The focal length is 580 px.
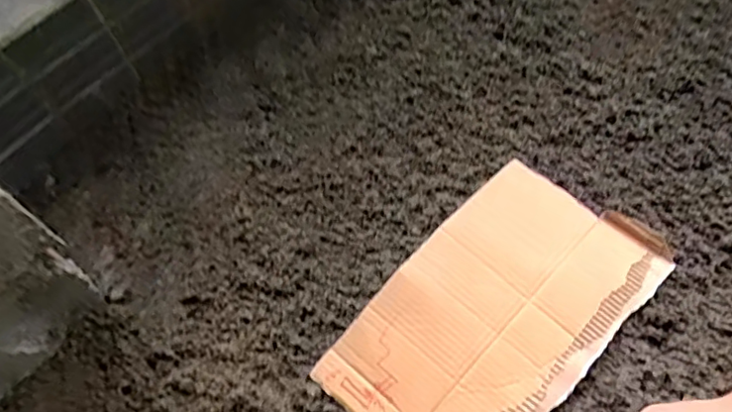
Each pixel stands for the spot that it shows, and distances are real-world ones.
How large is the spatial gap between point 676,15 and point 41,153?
32.57 inches

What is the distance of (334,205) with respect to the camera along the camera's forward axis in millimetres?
671

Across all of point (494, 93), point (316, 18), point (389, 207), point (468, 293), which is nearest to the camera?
point (468, 293)

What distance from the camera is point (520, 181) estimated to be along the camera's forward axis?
648mm

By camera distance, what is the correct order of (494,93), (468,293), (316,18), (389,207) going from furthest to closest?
1. (316,18)
2. (494,93)
3. (389,207)
4. (468,293)

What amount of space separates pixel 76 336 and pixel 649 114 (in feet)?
2.280

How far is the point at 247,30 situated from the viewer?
81.6cm

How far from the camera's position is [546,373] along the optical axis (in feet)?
1.732

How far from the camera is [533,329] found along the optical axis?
0.551m

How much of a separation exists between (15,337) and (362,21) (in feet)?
1.764

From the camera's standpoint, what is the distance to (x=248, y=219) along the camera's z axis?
66.9cm

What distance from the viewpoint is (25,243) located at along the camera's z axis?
0.489 metres

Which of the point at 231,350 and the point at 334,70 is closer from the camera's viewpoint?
the point at 231,350

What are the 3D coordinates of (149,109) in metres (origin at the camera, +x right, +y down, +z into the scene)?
(-0.256, -0.113, 0.756)

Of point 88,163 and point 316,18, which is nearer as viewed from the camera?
point 88,163

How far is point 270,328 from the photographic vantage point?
605 millimetres

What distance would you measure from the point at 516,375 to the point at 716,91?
1.564 ft

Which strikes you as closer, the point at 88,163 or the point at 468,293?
the point at 468,293

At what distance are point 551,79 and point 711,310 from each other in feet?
1.135

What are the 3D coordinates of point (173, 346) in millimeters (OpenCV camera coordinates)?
(-189, 142, 601)

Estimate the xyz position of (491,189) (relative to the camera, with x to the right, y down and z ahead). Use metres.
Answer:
(0.141, -0.018, 0.633)

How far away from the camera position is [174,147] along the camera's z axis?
0.728 meters

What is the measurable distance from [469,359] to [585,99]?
379mm
